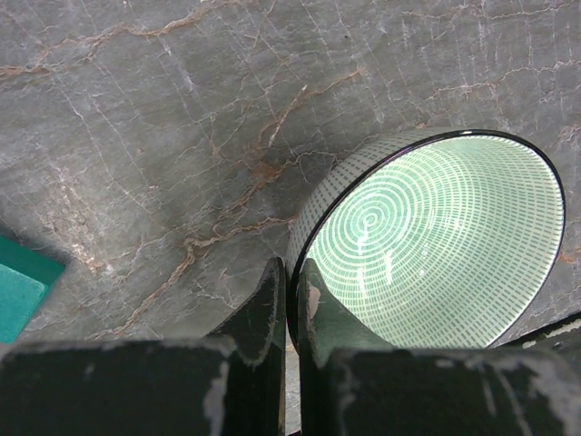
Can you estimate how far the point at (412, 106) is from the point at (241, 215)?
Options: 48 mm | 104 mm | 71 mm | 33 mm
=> 104 mm
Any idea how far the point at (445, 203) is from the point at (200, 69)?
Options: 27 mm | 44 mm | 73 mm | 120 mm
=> 120 mm
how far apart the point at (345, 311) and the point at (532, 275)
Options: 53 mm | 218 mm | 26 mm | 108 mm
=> 108 mm
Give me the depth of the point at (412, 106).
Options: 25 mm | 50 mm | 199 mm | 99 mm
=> 199 mm
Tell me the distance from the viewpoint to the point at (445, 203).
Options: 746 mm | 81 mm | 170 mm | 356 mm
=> 170 mm
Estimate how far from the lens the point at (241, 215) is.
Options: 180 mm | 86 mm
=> 180 mm
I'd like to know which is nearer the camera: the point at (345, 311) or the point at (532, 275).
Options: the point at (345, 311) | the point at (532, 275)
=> the point at (345, 311)
